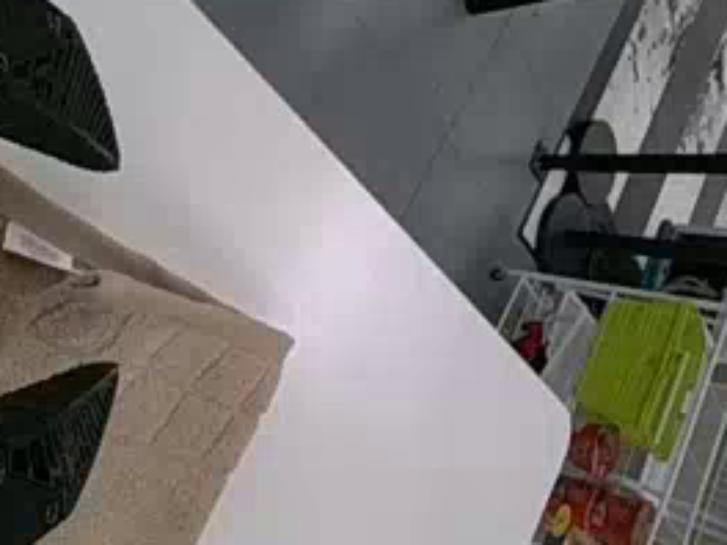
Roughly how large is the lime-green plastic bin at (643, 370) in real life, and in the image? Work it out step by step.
Real size ≈ 33.2 cm
Edges: (622, 430), (666, 303)
Size in the image = sqrt((666 - 622)^2 + (430 - 303)^2) = 134 px
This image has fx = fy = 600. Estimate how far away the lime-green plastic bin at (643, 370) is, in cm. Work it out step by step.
Depth = focal length * real size / size in the image = 600 * 33.2 / 134 = 148.7 cm
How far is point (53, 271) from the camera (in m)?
0.22
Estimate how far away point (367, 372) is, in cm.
35.7
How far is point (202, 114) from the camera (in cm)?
26.3
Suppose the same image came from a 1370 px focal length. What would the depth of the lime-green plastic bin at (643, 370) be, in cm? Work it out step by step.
Depth = focal length * real size / size in the image = 1370 * 33.2 / 134 = 339.4 cm
